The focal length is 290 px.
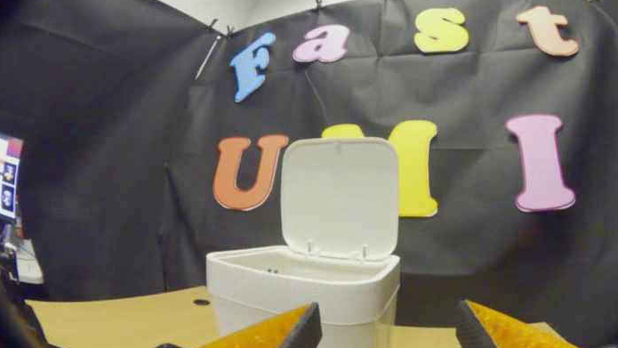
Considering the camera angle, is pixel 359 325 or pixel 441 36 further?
pixel 441 36

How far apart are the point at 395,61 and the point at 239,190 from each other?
0.745m

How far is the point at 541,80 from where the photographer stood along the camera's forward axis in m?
0.578

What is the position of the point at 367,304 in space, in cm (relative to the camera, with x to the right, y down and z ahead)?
(4.5, 13.1, 22.3)

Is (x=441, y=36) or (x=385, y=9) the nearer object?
(x=441, y=36)

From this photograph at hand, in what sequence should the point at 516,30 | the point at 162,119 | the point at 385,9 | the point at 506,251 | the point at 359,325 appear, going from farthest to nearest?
the point at 162,119 → the point at 385,9 → the point at 516,30 → the point at 506,251 → the point at 359,325

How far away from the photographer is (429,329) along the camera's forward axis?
0.572m

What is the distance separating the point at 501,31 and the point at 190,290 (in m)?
1.479

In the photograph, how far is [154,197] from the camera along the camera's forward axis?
1121 millimetres

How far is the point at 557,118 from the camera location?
52.9 cm

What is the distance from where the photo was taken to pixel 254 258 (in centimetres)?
40.1

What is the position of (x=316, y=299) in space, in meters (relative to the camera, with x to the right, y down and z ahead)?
(0.000, 0.121, 0.223)

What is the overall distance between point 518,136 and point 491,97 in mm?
168

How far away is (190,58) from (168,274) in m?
1.180

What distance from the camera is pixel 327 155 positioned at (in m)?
0.441

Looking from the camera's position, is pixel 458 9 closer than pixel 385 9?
Yes

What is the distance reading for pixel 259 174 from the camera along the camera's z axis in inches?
39.01

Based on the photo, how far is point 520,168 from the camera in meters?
0.580

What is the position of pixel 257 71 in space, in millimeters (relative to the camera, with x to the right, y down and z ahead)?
(-252, -497, 1165)

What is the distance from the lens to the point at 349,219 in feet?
1.396

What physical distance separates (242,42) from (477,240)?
1.445m

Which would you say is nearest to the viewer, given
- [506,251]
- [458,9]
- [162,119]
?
[506,251]

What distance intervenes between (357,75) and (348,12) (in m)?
0.443
